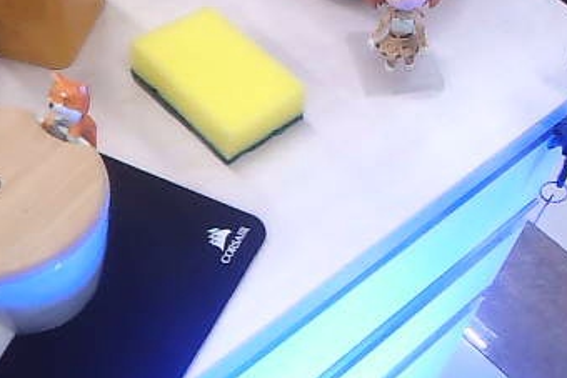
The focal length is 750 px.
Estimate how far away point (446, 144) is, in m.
0.530
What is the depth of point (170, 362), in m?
0.407
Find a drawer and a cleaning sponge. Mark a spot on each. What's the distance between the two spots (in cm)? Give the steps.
Drawer: at (369, 302), depth ≈ 55.4 cm
Cleaning sponge: at (215, 80), depth ≈ 48.5 cm
Gap in the image plane ≈ 17.6 cm
Depth gap = 55.4 − 48.5 = 6.9 cm
Distance = √(gap in the image plane² + depth gap²) = √(17.6² + 6.9²) = 18.9 cm
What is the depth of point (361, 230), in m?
0.479
